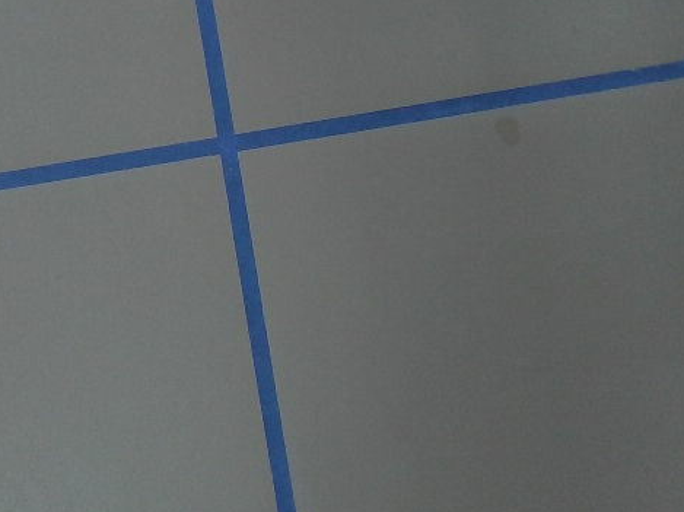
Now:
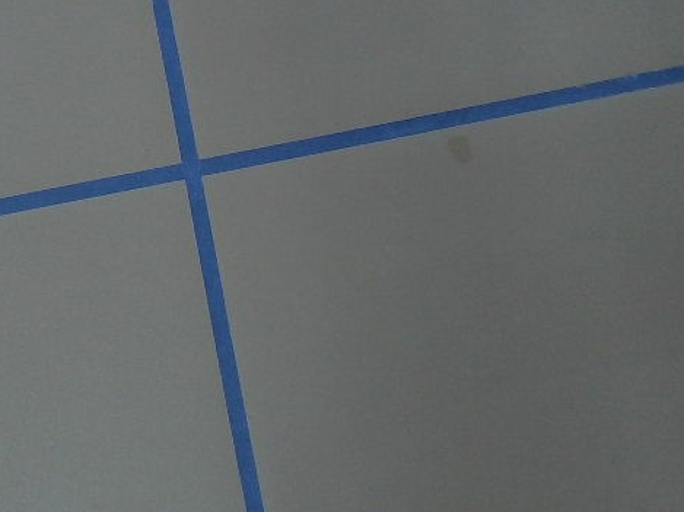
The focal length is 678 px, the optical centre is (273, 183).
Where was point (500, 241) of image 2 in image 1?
[547, 228]
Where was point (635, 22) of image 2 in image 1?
out of view
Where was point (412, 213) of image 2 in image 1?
[455, 196]
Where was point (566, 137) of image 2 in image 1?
[619, 122]
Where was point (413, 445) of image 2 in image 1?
[449, 436]
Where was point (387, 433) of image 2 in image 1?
[422, 423]
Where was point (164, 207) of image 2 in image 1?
[197, 182]
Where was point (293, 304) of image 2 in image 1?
[329, 287]
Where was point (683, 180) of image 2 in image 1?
out of view
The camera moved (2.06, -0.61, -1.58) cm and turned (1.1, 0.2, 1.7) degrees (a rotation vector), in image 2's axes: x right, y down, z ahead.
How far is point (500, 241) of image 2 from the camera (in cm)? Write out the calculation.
Same point in image 1: (547, 228)
Lens distortion: small
With the camera's turn undone = (547, 228) rotated by (-1.1, -0.2, -1.7) degrees = (546, 233)
Disparity in x = 546 - 500 = 46 px
Pixels from centre = 546 - 273 = 273 px
Depth = (focal length · move right - pixels from centre · move ahead) / disparity = (678 · 2.06 - 273 · (-1.58)) / 46 = (1396.68 - (-431.34)) / 46 = 1828.02 / 46 = 39.7 cm
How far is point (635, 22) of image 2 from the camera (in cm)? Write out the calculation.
Same point in image 1: out of view, so can't triangulate
Depth ≈ 40.5 cm
